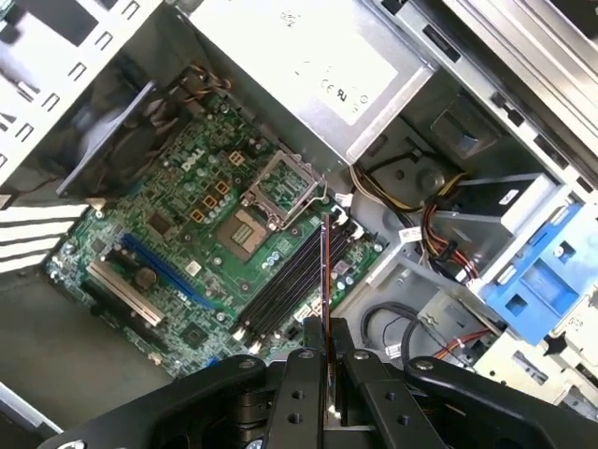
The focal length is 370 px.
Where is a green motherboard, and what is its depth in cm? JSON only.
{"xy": [188, 217], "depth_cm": 36.2}
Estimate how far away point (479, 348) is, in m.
0.344
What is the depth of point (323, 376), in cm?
11.0
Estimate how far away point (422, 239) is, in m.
0.338
